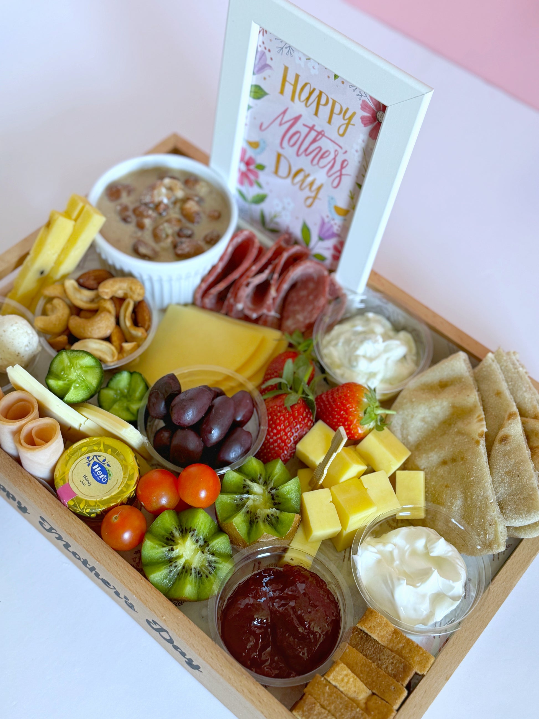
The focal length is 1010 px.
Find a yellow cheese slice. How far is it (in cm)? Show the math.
Pixel: (197, 342)
Edges: (140, 357), (279, 334)
Apparent size = sqrt((279 - 140)**2 + (357 - 334)**2) = 141 px
Physical size ~ 8.1 cm
Distance from the camera = focal length * physical size / apparent size = 1010 * 8.1 / 141 = 58.0 cm
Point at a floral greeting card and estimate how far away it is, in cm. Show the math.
Pixel: (304, 149)
Edges: (291, 45), (317, 259)
Apparent size = sqrt((317 - 291)**2 + (259 - 45)**2) = 216 px
Physical size ~ 12.0 cm
Distance from the camera = focal length * physical size / apparent size = 1010 * 12.0 / 216 = 56.1 cm
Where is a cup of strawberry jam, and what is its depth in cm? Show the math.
Pixel: (282, 614)
Edges: (234, 556), (329, 666)
Apparent size = sqrt((329 - 234)**2 + (666 - 556)**2) = 145 px
Physical size ~ 6.8 cm
Distance from the camera = focal length * physical size / apparent size = 1010 * 6.8 / 145 = 47.4 cm
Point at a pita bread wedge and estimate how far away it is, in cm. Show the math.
Pixel: (451, 448)
Edges: (427, 370), (484, 554)
Apparent size = sqrt((484 - 427)**2 + (554 - 370)**2) = 193 px
Physical size ~ 10.2 cm
Distance from the camera = focal length * physical size / apparent size = 1010 * 10.2 / 193 = 53.4 cm
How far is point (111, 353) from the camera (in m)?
0.541
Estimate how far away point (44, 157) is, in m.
0.688
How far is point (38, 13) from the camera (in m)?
0.768
